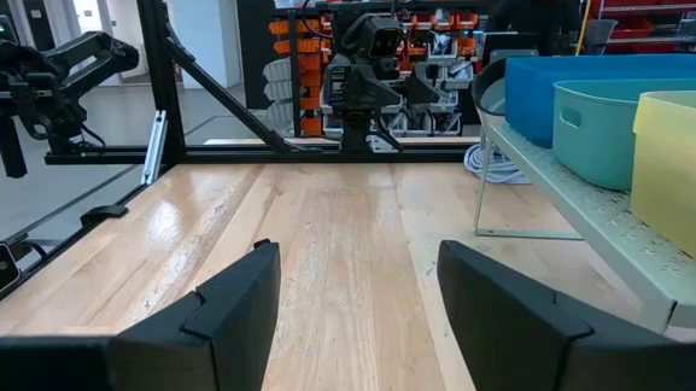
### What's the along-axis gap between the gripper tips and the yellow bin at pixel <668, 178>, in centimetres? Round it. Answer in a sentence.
Ignoring sideways offset, the yellow bin at pixel <668, 178> is ahead of the fingertips along the gripper's axis by 9 centimetres.

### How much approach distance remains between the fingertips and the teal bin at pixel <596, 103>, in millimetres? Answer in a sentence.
The approach depth from the fingertips to the teal bin at pixel <596, 103> is about 154 millimetres.

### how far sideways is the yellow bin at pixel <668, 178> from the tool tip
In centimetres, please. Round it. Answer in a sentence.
Seen from the wrist camera, the yellow bin at pixel <668, 178> is offset from the fingertips by 16 centimetres to the right.

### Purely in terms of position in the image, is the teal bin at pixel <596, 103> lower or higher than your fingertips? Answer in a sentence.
The teal bin at pixel <596, 103> is higher in the image.

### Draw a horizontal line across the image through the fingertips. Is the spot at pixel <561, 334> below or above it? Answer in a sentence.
In the image, the spot at pixel <561, 334> is below the fingertips.

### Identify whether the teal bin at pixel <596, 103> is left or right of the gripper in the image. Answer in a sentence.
The side of the gripper that the teal bin at pixel <596, 103> is on is the right.

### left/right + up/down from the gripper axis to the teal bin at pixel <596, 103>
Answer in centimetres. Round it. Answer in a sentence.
Aligning the claw with the teal bin at pixel <596, 103> in the gripper's frame takes 16 centimetres to the right and 2 centimetres up.

